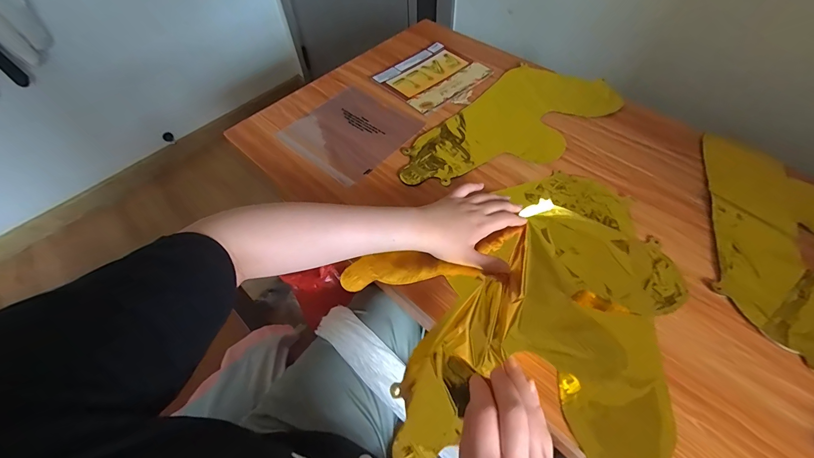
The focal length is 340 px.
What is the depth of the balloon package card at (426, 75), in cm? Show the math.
Edge pixels: (373, 78), (492, 71)
True span ≈ 24.2 cm
Span in the image = √((492 − 373)² + (78 − 71)²) = 119 px
Distance = focal length × true span / span in the image = 340 × 24.2 / 119 = 69.1 cm
